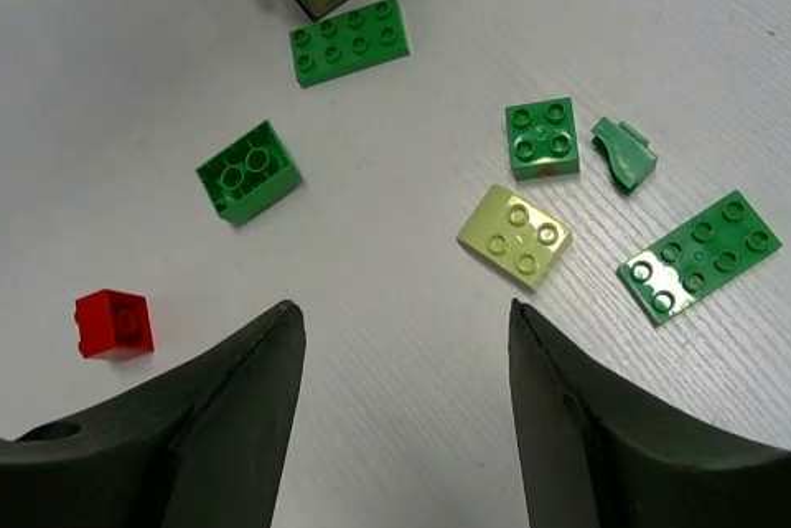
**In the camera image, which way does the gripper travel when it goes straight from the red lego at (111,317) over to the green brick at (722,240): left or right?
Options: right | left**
right

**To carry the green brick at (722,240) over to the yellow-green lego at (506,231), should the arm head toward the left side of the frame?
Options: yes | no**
yes

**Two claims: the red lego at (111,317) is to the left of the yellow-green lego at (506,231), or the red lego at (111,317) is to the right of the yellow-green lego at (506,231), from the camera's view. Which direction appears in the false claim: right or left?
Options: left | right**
right

